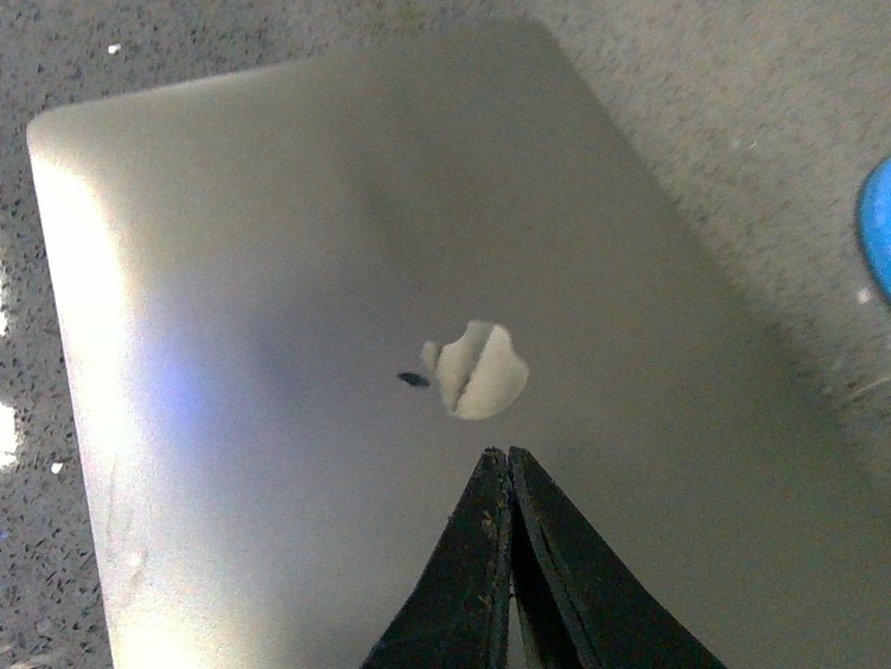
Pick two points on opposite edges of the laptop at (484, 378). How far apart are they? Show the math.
Physical span ≈ 21.9 cm
Opposite edges: (79, 445), (762, 333)
Span in the image = √((762 - 79)² + (445 - 333)²) = 692 px
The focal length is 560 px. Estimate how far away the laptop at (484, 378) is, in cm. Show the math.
Distance = focal length × physical span / span in the image = 560 × 21.9 / 692 = 17.7 cm
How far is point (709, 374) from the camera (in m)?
0.185
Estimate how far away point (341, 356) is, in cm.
16.6
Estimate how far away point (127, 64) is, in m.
0.231
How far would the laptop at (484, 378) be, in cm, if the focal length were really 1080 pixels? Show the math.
Distance = focal length × physical span / span in the image = 1080 × 21.9 / 692 = 34.2 cm
